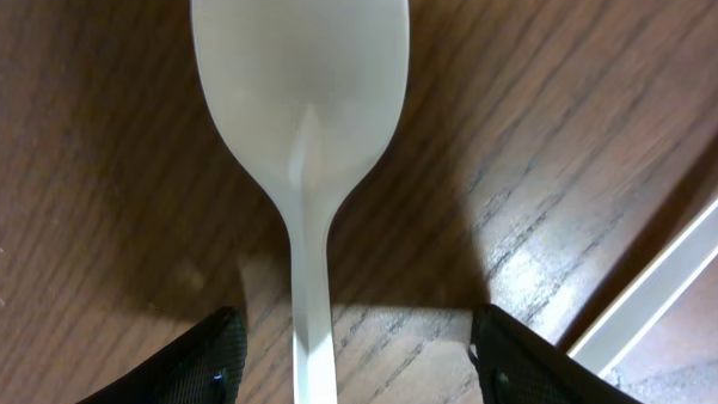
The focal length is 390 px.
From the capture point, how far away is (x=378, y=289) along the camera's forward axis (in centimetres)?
9.3

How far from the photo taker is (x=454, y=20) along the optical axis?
0.073 metres

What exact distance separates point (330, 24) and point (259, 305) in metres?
0.067

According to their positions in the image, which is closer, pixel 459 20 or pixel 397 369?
pixel 459 20

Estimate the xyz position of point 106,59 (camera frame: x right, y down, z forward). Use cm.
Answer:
(-5.2, -2.9, 7.7)

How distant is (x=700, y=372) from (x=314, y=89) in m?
0.116

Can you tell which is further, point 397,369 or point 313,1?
point 397,369

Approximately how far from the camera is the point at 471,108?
7.8cm

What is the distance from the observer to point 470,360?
99 millimetres

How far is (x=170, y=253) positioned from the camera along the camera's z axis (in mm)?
92

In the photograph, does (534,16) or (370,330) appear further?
(370,330)

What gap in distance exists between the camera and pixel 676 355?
0.315 feet

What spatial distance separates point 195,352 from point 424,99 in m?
0.066

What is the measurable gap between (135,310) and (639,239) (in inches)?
4.79

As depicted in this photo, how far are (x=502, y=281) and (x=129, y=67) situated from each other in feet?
0.308

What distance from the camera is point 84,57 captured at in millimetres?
77

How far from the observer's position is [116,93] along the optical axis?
8.0 cm

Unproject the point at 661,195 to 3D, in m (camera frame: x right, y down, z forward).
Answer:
(0.064, -0.001, 0.083)

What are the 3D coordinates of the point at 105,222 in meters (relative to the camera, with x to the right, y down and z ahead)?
(-0.060, 0.005, 0.090)

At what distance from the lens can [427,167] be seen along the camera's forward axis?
0.083 meters

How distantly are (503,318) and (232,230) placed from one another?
0.064 metres
